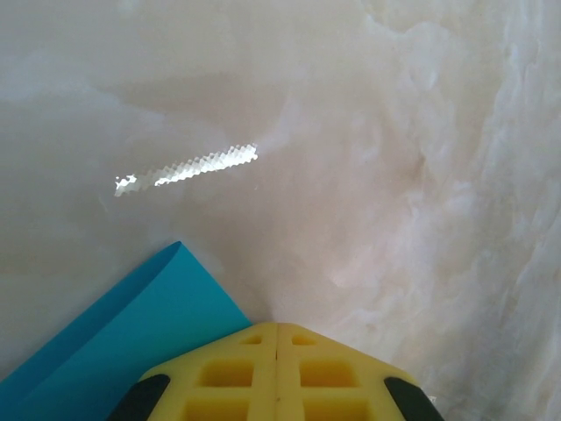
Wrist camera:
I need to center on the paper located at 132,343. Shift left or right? left
